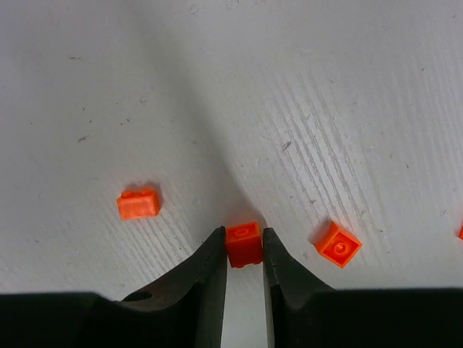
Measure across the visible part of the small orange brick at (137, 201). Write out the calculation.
True size ≈ 1.1 cm
Edge pixels: (137, 192), (139, 217)
Apparent size = √((139 − 137)² + (217 − 192)²) = 25 px
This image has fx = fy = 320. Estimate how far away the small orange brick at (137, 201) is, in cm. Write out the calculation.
Depth = focal length × true size / apparent size = 320 × 1.1 / 25 = 14.1 cm
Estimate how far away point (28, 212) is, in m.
0.14
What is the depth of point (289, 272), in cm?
9.1
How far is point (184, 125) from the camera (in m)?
0.14
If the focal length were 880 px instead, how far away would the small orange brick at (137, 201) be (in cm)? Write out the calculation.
Depth = focal length × true size / apparent size = 880 × 1.1 / 25 = 38.7 cm
